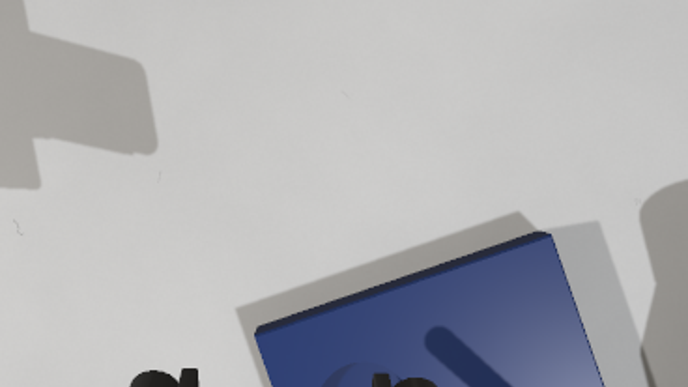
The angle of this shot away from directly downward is 3°.
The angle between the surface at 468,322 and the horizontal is 0°.
